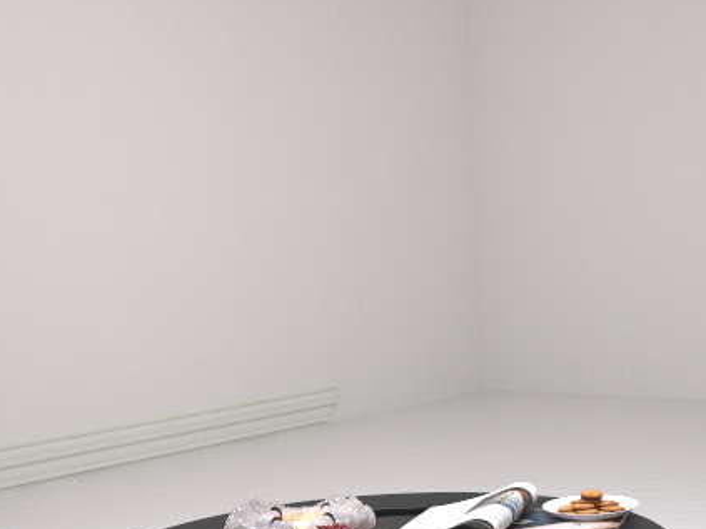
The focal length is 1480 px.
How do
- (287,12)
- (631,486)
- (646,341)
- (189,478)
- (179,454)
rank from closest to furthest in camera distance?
(631,486) → (189,478) → (179,454) → (287,12) → (646,341)

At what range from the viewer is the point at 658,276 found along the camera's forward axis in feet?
24.3

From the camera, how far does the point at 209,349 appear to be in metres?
6.61

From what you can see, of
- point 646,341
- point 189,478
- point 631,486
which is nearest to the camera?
point 631,486

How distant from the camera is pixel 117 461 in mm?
6204

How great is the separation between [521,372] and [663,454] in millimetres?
2289

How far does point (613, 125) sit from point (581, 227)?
0.56 m

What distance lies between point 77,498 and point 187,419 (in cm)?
97

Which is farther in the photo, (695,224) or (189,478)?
(695,224)

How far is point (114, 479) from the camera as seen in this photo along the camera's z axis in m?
5.92

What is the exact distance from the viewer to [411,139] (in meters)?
7.69

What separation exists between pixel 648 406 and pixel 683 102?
1.52m

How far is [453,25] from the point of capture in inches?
314

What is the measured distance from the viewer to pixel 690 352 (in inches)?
287

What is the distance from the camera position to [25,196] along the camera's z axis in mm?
5906

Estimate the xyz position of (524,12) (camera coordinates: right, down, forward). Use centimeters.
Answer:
(92, -135, 785)

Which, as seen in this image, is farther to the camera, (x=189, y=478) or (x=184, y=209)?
(x=184, y=209)

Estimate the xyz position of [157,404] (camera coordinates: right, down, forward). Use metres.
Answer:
(-0.82, 0.59, 6.39)

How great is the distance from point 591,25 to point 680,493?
3323mm

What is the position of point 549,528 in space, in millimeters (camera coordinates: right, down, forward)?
(327, 439, 2437)

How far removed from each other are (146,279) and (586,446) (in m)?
1.97

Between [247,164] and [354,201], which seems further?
[354,201]

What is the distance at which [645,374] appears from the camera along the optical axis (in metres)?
7.48
